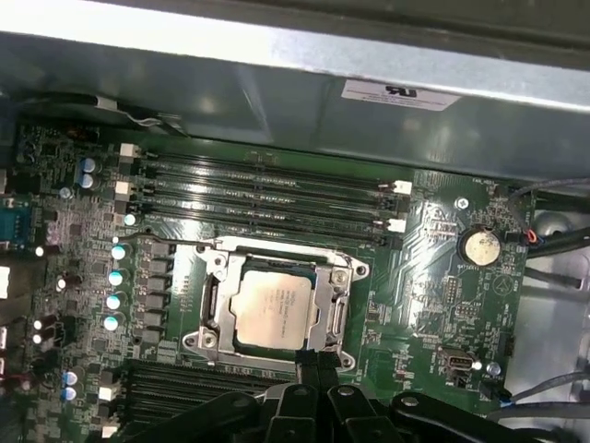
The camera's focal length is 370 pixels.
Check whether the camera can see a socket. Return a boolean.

True

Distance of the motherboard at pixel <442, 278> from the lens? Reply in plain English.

Looks like 21.7 centimetres.

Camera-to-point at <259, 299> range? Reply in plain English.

21.0 centimetres or so.

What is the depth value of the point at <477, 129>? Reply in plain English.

I'd estimate 12.3 centimetres.

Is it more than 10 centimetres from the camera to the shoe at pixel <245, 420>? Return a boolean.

I can't spot any shoe.

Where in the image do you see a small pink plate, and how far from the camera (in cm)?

This photo doesn't show any small pink plate.

